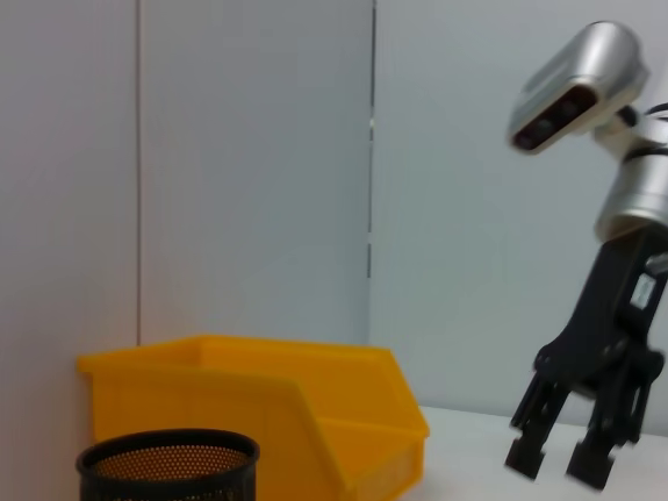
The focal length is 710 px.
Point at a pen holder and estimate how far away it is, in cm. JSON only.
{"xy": [169, 494], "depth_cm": 29.5}
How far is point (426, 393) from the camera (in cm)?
88.5
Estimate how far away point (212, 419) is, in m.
0.456
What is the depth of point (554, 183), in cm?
80.5
